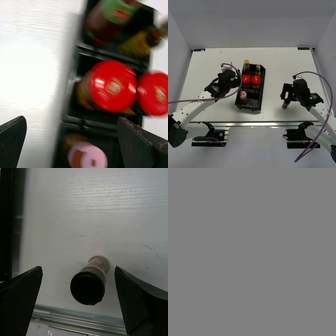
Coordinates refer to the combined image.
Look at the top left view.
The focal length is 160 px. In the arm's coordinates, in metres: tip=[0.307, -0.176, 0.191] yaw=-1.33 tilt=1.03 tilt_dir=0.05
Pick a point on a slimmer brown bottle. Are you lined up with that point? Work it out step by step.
Slimmer brown bottle: pixel (153, 37)
Where the gripper would land if lowered vertically: (47, 119)
Error right in the picture ≈ 0.147 m
Error up in the picture ≈ 0.129 m
Picture right, in the arm's axes = (cos(yaw), sin(yaw)) = (cos(-1.33), sin(-1.33)) = (0.238, -0.971)
Picture up, in the arm's axes = (-sin(yaw), cos(yaw)) = (0.971, 0.238)
Move = error right × picture right + error up × picture up = 0.147 × (0.238, -0.971) + 0.129 × (0.971, 0.238) = (0.160, -0.112) m
New position = tip + move = (0.307, -0.176) + (0.160, -0.112) = (0.467, -0.288) m
Length of the move = √(0.160² + (-0.112)²) = 0.195 m
Lined up (within 0.02 m)? 0.195 ≥ 0.02, so no
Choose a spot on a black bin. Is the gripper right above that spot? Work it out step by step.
Black bin: pixel (69, 95)
Where the gripper would land if lowered vertically: (47, 119)
Error right in the picture ≈ 0.025 m
Error up in the picture ≈ 0.037 m
Picture right, in the arm's axes = (cos(yaw), sin(yaw)) = (cos(-1.33), sin(-1.33)) = (0.238, -0.971)
Picture up, in the arm's axes = (-sin(yaw), cos(yaw)) = (0.971, 0.238)
Move = error right × picture right + error up × picture up = 0.025 × (0.238, -0.971) + 0.037 × (0.971, 0.238) = (0.042, -0.015) m
New position = tip + move = (0.307, -0.176) + (0.042, -0.015) = (0.349, -0.191) m
Length of the move = √(0.042² + (-0.015)²) = 0.045 m
Lined up (within 0.02 m)? 0.045 ≥ 0.02, so no
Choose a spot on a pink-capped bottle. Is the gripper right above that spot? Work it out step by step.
Pink-capped bottle: pixel (86, 160)
Where the gripper would land if lowered vertically: (47, 119)
Error right in the picture ≈ 0.042 m
Error up in the picture ≈ -0.056 m
Picture right, in the arm's axes = (cos(yaw), sin(yaw)) = (cos(-1.33), sin(-1.33)) = (0.238, -0.971)
Picture up, in the arm's axes = (-sin(yaw), cos(yaw)) = (0.971, 0.238)
Move = error right × picture right + error up × picture up = 0.042 × (0.238, -0.971) + (-0.056) × (0.971, 0.238) = (-0.044, -0.054) m
New position = tip + move = (0.307, -0.176) + (-0.044, -0.054) = (0.263, -0.230) m
Length of the move = √((-0.044)² + (-0.054)²) = 0.070 m
Lined up (within 0.02 m)? 0.070 ≥ 0.02, so no
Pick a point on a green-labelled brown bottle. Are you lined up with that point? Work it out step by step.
Green-labelled brown bottle: pixel (109, 16)
Where the gripper would land if lowered vertically: (47, 119)
Error right in the picture ≈ 0.062 m
Error up in the picture ≈ 0.136 m
Picture right, in the arm's axes = (cos(yaw), sin(yaw)) = (cos(-1.33), sin(-1.33)) = (0.238, -0.971)
Picture up, in the arm's axes = (-sin(yaw), cos(yaw)) = (0.971, 0.238)
Move = error right × picture right + error up × picture up = 0.062 × (0.238, -0.971) + 0.136 × (0.971, 0.238) = (0.147, -0.028) m
New position = tip + move = (0.307, -0.176) + (0.147, -0.028) = (0.454, -0.204) m
Length of the move = √(0.147² + (-0.028)²) = 0.150 m
Lined up (within 0.02 m)? 0.150 ≥ 0.02, so no
